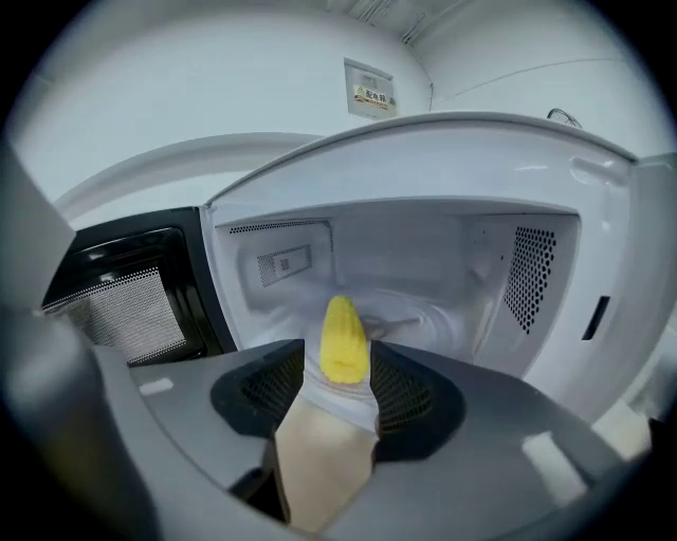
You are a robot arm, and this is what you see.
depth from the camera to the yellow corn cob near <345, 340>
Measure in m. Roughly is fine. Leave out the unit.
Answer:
0.15
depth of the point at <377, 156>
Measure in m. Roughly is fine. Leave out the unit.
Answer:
0.06
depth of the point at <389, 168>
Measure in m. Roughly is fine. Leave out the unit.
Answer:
0.06
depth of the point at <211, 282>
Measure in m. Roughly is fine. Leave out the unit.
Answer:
0.18
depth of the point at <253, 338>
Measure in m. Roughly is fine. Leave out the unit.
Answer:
0.22
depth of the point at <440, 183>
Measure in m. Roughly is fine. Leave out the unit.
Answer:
0.05
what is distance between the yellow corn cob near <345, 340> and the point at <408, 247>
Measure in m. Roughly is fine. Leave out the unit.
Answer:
0.23
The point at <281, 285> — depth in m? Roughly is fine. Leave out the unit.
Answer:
0.30
